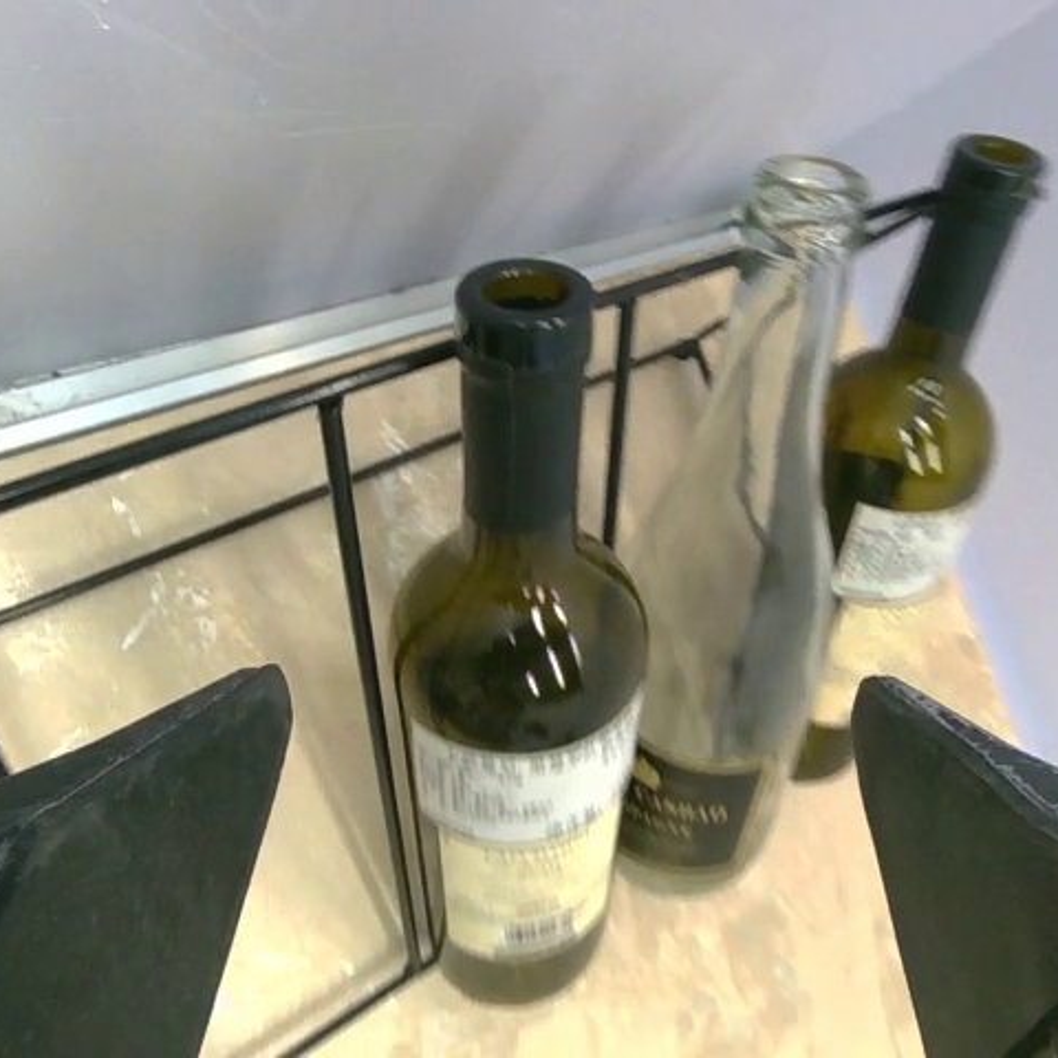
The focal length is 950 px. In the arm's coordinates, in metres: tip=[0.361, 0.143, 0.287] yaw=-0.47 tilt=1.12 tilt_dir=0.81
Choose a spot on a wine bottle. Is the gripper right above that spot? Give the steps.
Wine bottle: pixel (523, 629)
Going straight down, the gripper lands at: (241, 712)
Error right in the picture ≈ 0.034 m
Error up in the picture ≈ 0.019 m
Picture right, in the arm's axes = (cos(yaw), sin(yaw)) = (cos(-0.47), sin(-0.47)) = (0.892, -0.453)
Picture up, in the arm's axes = (-sin(yaw), cos(yaw)) = (0.453, 0.892)
Move = error right × picture right + error up × picture up = 0.034 × (0.892, -0.453) + 0.019 × (0.453, 0.892) = (0.039, 0.002) m
New position = tip + move = (0.361, 0.143) + (0.039, 0.002) = (0.400, 0.145) m
Distance to move = √(0.039² + 0.002²) = 0.039 m
Lined up (within 0.02 m)? 0.039 ≥ 0.02, so no
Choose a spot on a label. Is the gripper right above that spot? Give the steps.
Label: pixel (898, 549)
Going straight down, the gripper lands at: (241, 712)
Error right in the picture ≈ 0.196 m
Error up in the picture ≈ 0.059 m
Picture right, in the arm's axes = (cos(yaw), sin(yaw)) = (cos(-0.47), sin(-0.47)) = (0.892, -0.453)
Picture up, in the arm's axes = (-sin(yaw), cos(yaw)) = (0.453, 0.892)
Move = error right × picture right + error up × picture up = 0.196 × (0.892, -0.453) + 0.059 × (0.453, 0.892) = (0.202, -0.036) m
New position = tip + move = (0.361, 0.143) + (0.202, -0.036) = (0.563, 0.107) m
Distance to move = √(0.202² + (-0.036)²) = 0.205 m
Lined up (within 0.02 m)? 0.205 ≥ 0.02, so no
